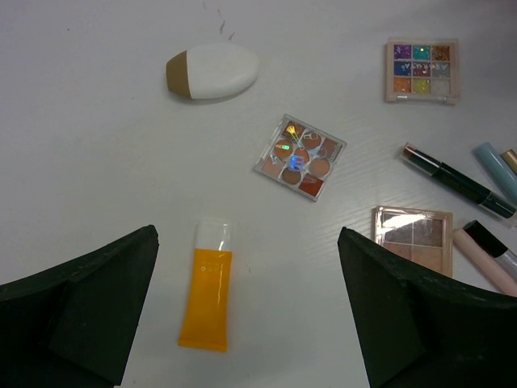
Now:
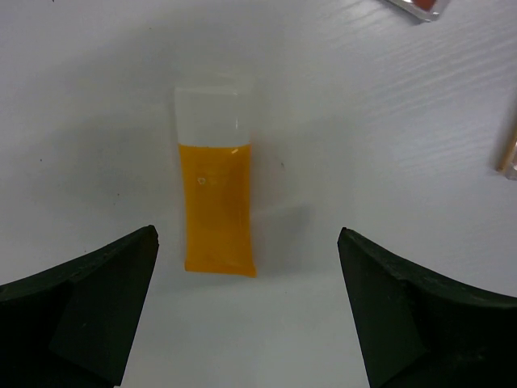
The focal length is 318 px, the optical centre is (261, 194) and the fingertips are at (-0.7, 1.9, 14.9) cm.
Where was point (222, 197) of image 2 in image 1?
[213, 281]
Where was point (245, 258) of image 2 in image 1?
[221, 332]
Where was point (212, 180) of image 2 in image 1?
[209, 268]
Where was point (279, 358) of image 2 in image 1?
out of view
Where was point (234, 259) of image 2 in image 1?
[213, 334]
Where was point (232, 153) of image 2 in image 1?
[222, 254]
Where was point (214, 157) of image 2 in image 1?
[212, 255]
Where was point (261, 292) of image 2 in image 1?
[229, 371]
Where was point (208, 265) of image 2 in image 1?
[195, 339]
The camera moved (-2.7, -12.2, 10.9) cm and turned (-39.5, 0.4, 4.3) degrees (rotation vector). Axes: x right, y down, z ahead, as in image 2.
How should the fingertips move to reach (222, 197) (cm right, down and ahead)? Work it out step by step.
Match in image 1: (213, 281)
Lens distortion: small
Corrected for the turn = (213, 281) rotated by (39.5, -0.4, -4.3) degrees = (206, 55)
Shift in y = 55 - 197 = -142 px
Pixels from centre = 55 - 194 = -139 px
Depth = (focal length * move down - pixels from centre * move ahead) / shift = (318 * (-12.2) - (-139) * 10.9) / (-142) = (-3879.6 - (-1515.1)) / (-142) = -2364.5 / (-142) = 16.7 cm
Right of the camera = (x - centre x) * depth / focal length = (222 - 261) * 16.7 / 318 = -2.0 cm
Down from the camera = (y - centre y) * depth / focal length = (197 - 194) * 16.7 / 318 = 0.2 cm
Offset = (right, down, depth) - fingertips = (-2.0, 0.2, 16.7) - (-0.7, 1.9, 14.9) = (-1.3, -1.7, 1.8) cm
Between the fingers? no
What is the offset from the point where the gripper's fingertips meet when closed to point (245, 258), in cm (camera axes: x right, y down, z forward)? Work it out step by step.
Match in image 1: (221, 332)
Lens distortion: small
Corrected for the turn = (221, 332) rotated by (39.5, -0.4, -4.3) degrees = (222, 105)
Shift in y = 105 - 258 = -153 px
Pixels from centre = 105 - 194 = -89 px
Depth = (focal length * move down - pixels from centre * move ahead) / shift = (318 * (-12.2) - (-89) * 10.9) / (-153) = (-3879.6 - (-970.1)) / (-153) = -2909.5 / (-153) = 19.0 cm
Right of the camera = (x - centre x) * depth / focal length = (245 - 261) * 19.0 / 318 = -1.0 cm
Down from the camera = (y - centre y) * depth / focal length = (258 - 194) * 19.0 / 318 = 3.8 cm
Offset = (right, down, depth) - fingertips = (-1.0, 3.8, 19.0) - (-0.7, 1.9, 14.9) = (-0.3, 1.9, 4.1) cm
Between the fingers? no
